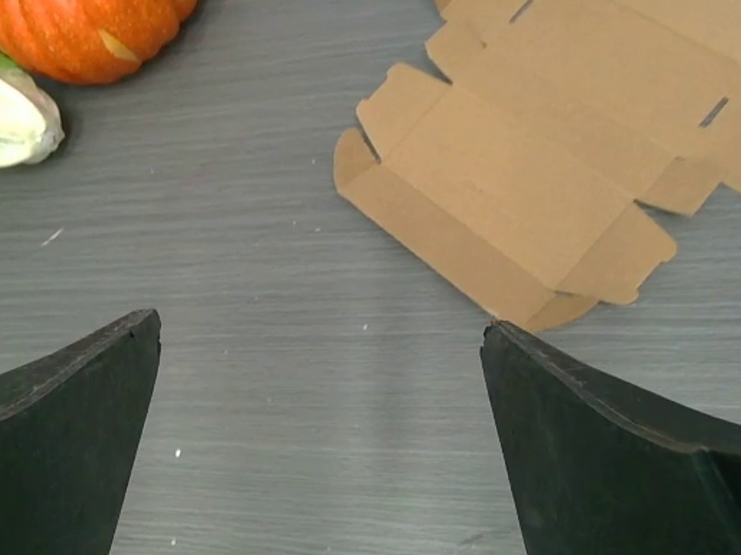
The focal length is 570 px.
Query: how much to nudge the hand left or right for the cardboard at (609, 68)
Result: Right by 22.6 cm
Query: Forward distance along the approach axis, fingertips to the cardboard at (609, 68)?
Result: About 32.7 cm
